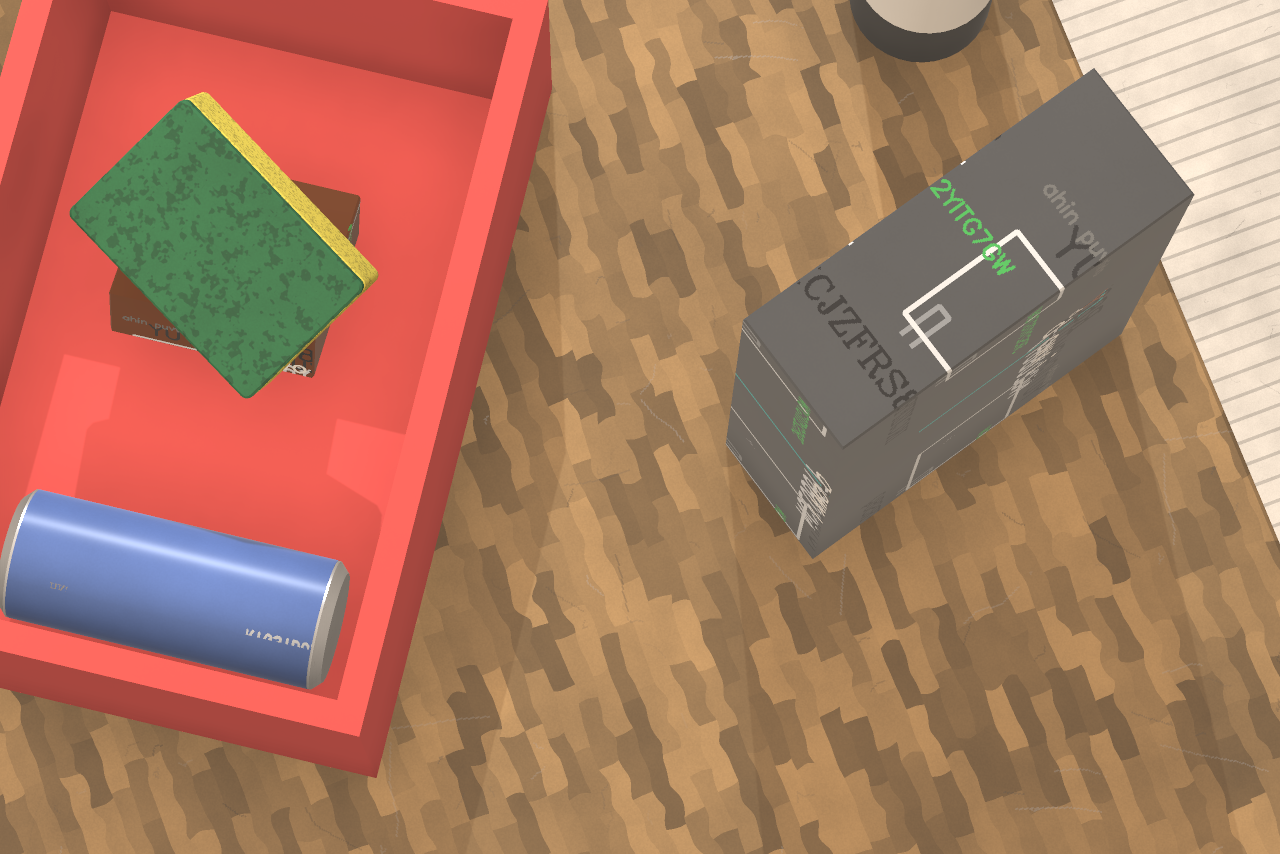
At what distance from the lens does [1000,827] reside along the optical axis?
1649mm

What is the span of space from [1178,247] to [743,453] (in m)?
0.989

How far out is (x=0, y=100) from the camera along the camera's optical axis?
1.586 metres

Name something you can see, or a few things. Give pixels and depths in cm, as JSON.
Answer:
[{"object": "box", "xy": [951, 312], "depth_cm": 147.2}]

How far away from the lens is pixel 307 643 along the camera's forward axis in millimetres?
1609

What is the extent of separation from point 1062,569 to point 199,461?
0.357 metres

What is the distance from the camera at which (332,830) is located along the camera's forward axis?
5.401 ft

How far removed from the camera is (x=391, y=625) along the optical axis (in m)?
1.558

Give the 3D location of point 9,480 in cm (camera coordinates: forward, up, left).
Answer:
(167.3, -2.2, 25.9)

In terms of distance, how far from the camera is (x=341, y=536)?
5.476 ft

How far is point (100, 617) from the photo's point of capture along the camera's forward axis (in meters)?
1.617

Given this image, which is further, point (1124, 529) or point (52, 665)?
point (1124, 529)

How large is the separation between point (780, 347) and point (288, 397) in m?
0.289

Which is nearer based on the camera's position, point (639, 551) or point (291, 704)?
point (291, 704)

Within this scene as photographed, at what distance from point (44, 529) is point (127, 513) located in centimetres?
3.5

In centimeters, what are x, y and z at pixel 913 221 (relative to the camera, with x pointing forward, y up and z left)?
(147.9, 7.5, -9.9)

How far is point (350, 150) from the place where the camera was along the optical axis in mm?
1704
